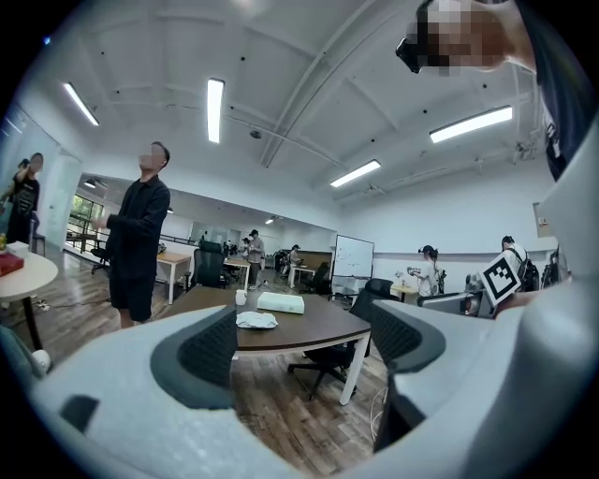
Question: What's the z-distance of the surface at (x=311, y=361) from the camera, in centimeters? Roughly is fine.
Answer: The depth is 126 centimeters.

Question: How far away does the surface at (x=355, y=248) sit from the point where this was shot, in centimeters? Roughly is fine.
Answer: It's roughly 329 centimeters from the lens.

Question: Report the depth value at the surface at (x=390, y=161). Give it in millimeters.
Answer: Close to 2539 millimeters.

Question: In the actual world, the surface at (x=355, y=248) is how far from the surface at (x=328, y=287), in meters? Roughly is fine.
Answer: The distance is about 1.66 meters.

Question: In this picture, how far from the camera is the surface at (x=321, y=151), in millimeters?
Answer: I'd estimate 2874 millimeters.

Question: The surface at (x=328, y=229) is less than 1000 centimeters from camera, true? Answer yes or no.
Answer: yes

